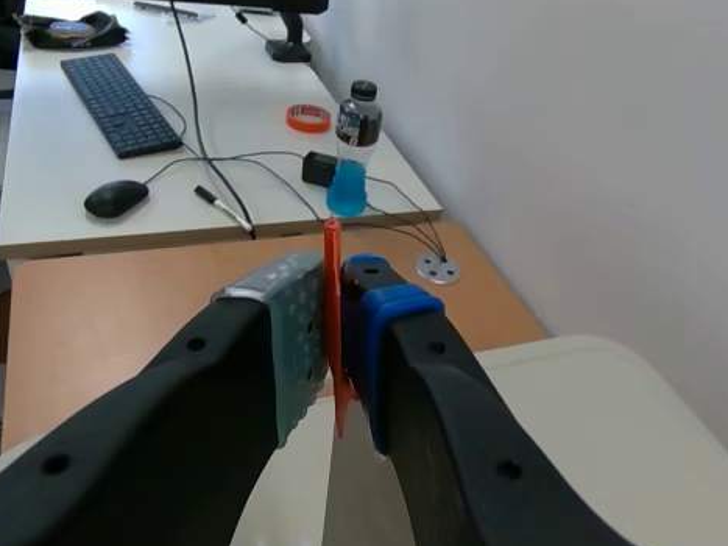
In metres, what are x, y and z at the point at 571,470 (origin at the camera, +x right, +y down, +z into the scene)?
(0.156, 0.149, 0.453)

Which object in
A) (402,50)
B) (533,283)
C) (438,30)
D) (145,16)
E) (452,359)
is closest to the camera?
(452,359)

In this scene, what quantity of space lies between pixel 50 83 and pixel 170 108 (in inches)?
9.60

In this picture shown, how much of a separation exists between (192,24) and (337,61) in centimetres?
40.5

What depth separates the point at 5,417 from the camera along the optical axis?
0.668 m

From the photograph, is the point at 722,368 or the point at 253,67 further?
the point at 253,67

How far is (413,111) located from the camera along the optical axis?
1184mm

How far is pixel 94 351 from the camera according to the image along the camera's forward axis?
2.455ft

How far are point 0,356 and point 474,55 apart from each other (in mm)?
1142

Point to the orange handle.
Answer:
[334, 248]

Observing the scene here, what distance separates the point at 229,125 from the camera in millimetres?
1200

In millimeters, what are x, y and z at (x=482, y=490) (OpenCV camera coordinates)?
(12, 22, 61)

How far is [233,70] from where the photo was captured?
1.401 metres

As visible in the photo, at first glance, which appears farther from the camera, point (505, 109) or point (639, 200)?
point (505, 109)

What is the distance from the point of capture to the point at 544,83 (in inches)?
32.48

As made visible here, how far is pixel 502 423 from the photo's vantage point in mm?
71

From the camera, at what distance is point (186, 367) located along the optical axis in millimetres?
84

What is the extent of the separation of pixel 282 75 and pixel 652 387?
3.749ft
